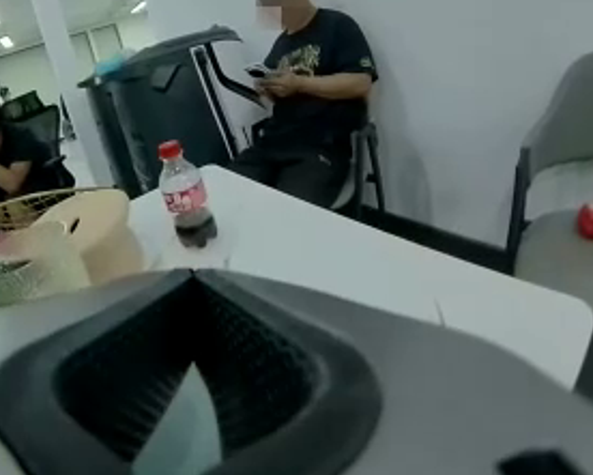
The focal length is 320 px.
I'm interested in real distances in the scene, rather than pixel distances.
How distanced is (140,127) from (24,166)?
64.2cm

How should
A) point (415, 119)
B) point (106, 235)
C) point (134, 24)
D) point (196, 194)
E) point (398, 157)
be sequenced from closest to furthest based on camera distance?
point (106, 235) → point (196, 194) → point (415, 119) → point (398, 157) → point (134, 24)

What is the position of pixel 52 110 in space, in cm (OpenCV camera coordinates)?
(-155.6, -73.8, 158.6)

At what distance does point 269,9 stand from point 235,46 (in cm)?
37.5

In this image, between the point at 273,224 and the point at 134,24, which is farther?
the point at 134,24

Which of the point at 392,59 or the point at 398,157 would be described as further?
the point at 398,157

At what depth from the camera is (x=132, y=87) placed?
1115mm

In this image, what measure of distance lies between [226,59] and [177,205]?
45.41 inches

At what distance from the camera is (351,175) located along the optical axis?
3.813 feet

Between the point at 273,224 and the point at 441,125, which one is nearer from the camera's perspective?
the point at 273,224

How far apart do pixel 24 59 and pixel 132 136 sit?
5.02 m

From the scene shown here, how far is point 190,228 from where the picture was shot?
0.45 metres

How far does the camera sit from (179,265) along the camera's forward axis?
0.44 m

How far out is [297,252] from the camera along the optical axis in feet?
1.43

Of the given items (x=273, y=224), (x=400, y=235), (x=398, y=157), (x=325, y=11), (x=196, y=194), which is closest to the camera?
(x=196, y=194)

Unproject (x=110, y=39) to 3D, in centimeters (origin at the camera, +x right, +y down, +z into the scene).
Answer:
(-308.5, -327.9, 418.3)

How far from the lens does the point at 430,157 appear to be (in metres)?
1.24

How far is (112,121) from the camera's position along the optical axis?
1762 millimetres

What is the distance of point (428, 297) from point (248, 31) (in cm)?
162.2

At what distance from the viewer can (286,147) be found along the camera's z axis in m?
1.15

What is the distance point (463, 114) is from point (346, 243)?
2.919 ft

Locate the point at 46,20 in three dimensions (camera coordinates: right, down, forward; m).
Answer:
(-1.915, -1.613, 1.622)

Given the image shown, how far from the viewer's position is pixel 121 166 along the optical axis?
1.96 meters
